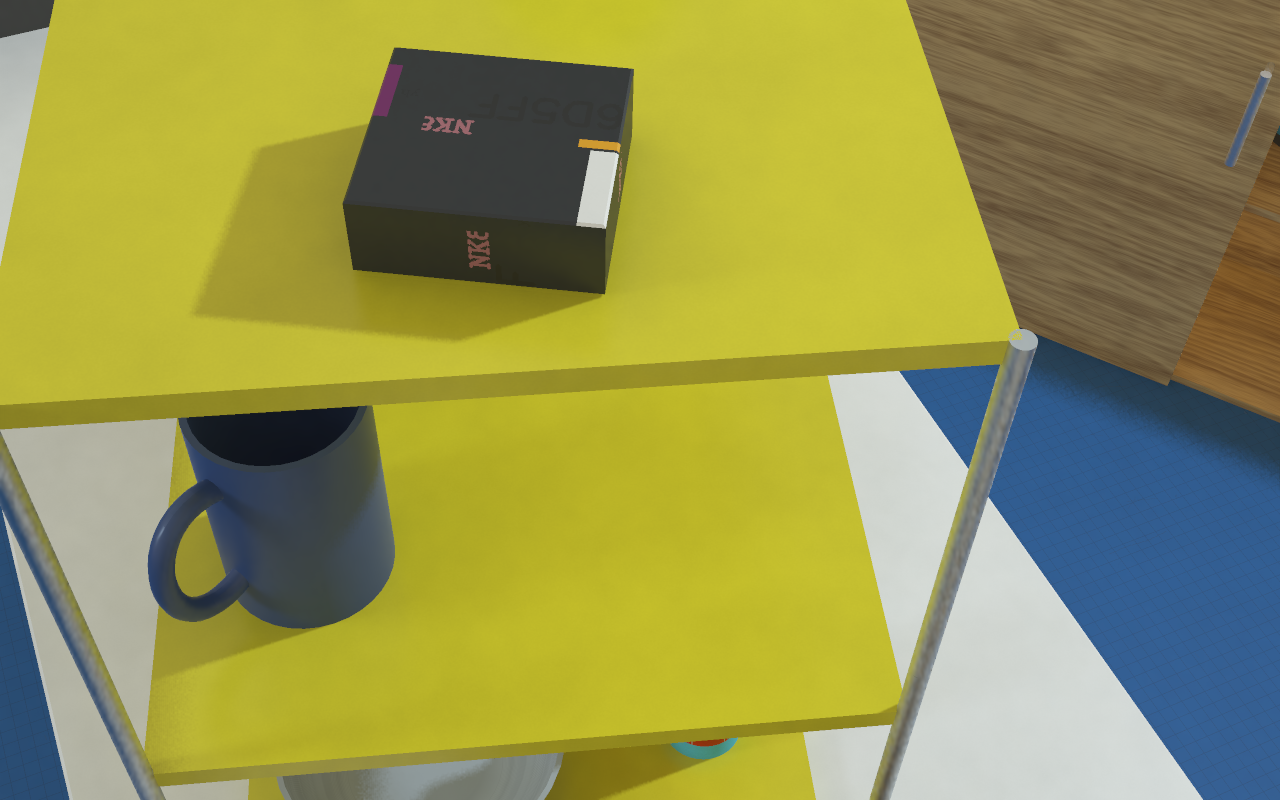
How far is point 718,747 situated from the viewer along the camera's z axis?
0.88 meters

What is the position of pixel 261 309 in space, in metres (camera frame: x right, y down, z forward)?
(-0.113, -0.027, 0.478)

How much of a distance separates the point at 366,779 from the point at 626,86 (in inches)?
19.41

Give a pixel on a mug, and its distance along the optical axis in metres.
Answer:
(282, 517), 0.608 metres

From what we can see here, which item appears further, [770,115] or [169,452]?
[169,452]

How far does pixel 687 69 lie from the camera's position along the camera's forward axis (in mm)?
555

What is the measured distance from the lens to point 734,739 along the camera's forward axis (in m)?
0.88

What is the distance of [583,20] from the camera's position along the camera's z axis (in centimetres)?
57.1

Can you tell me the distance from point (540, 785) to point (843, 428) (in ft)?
1.09

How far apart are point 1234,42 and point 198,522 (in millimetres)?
1216

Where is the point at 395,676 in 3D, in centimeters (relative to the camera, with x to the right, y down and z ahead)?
(-10.0, 11.3, 65.6)

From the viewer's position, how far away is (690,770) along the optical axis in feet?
2.88

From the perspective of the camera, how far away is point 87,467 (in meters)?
1.01

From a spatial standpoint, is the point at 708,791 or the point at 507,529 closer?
the point at 507,529

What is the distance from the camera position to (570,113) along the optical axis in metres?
0.49

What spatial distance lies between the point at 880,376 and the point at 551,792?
374mm

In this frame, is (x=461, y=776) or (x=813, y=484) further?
(x=461, y=776)

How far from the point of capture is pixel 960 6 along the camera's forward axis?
1.68 metres
